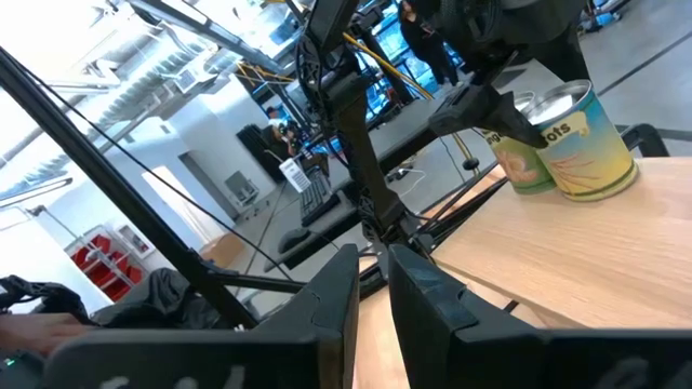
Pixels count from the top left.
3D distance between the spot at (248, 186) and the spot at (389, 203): 465 cm
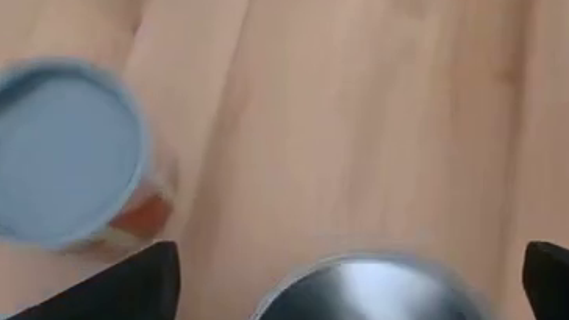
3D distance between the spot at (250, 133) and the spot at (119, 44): 7 cm
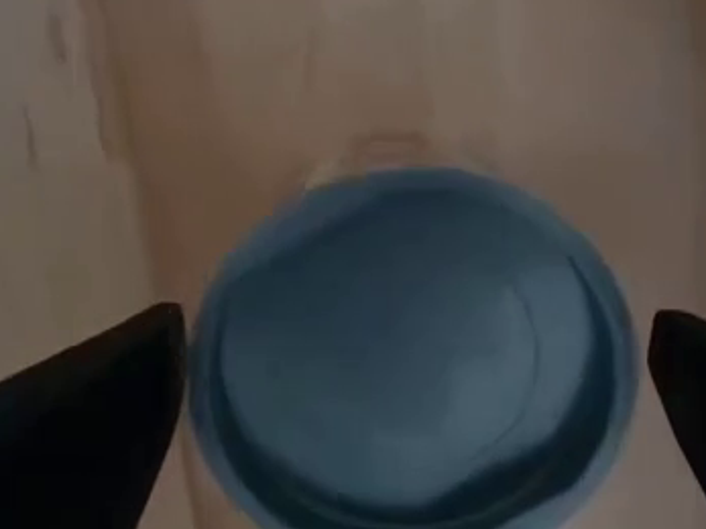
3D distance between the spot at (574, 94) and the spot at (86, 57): 11 cm
